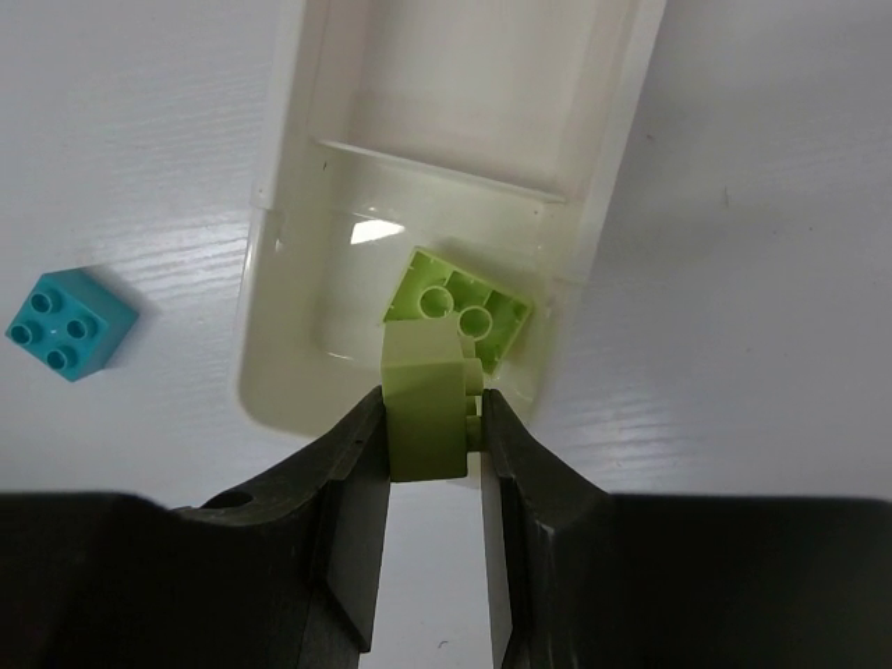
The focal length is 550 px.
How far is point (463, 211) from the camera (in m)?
0.21
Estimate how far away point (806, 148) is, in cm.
20.5
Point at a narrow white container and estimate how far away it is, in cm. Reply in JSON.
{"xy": [456, 128], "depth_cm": 20.6}
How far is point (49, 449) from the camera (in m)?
0.24
